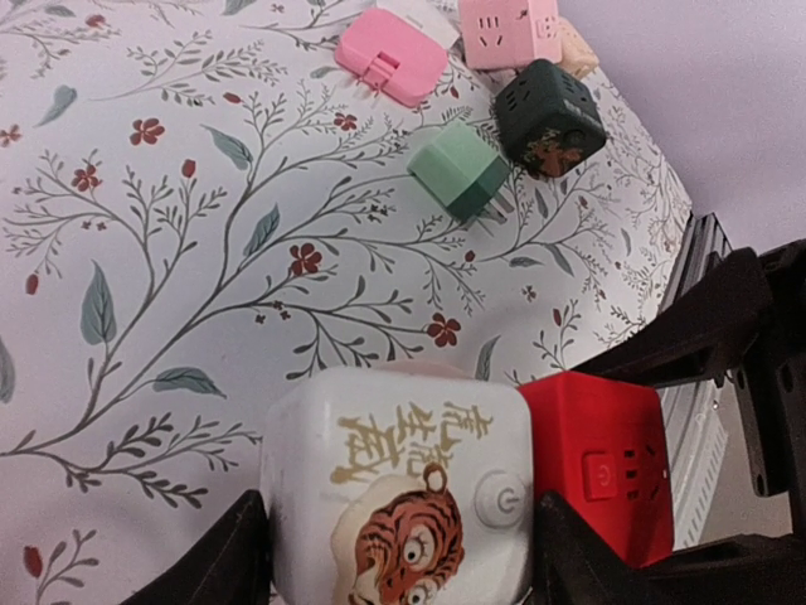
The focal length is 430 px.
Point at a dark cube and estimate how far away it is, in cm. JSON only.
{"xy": [549, 122], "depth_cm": 24.4}
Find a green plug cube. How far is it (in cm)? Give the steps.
Position in the image: (462, 173)
Endpoints: (432, 140), (489, 200)
Size in pixels = √((489 − 432)² + (200 − 140)²) = 83 px
Actual size ≈ 4.3 cm
Distance from the camera = focal length × actual size / size in pixels = 430 × 4.3 / 83 = 22.3 cm
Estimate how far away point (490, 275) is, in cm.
23.2
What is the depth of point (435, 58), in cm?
24.4
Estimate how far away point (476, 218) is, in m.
0.242
